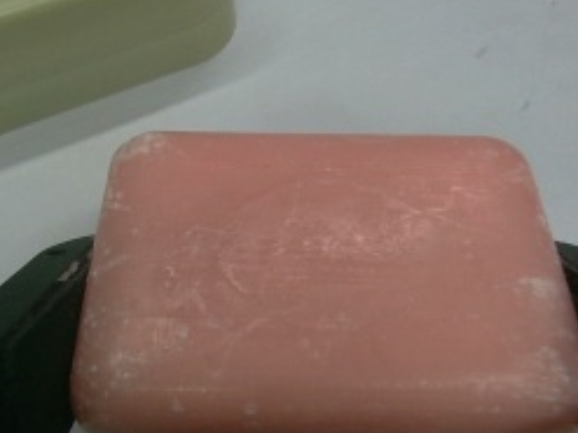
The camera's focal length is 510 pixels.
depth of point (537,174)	5.5 in
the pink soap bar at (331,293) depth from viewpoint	2.8 in
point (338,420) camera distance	2.6 in
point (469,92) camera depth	6.0 in
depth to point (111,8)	4.9 in
